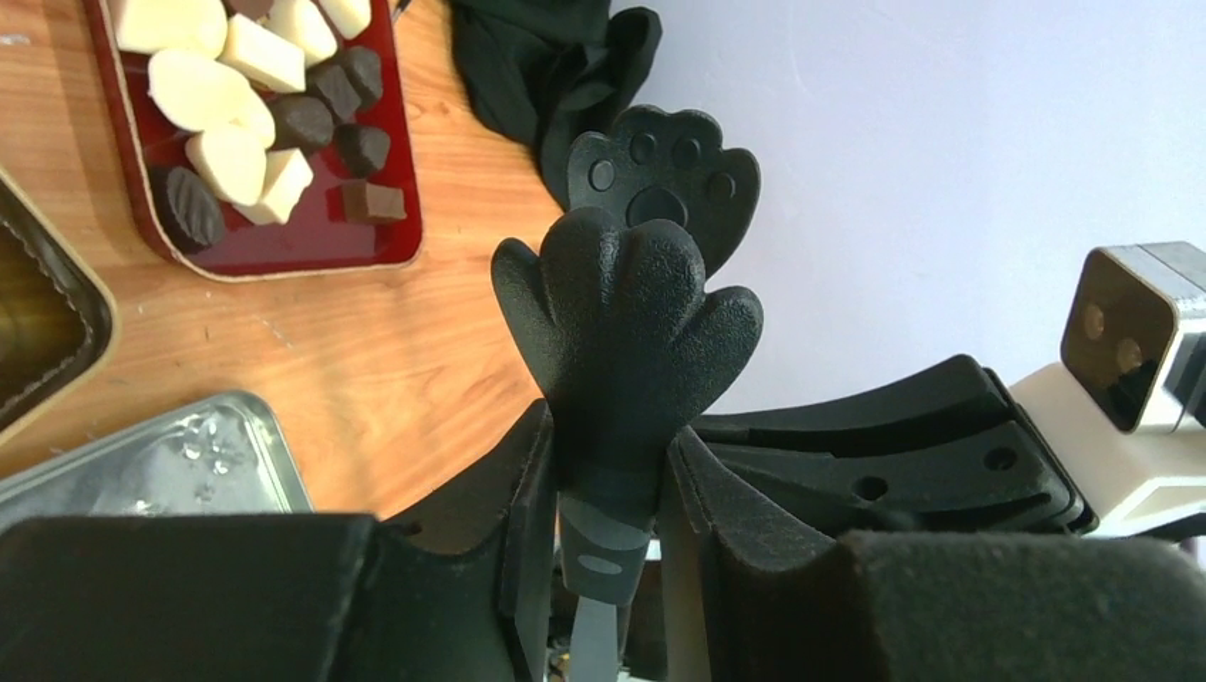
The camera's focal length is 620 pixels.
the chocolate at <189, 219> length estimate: 3 centimeters
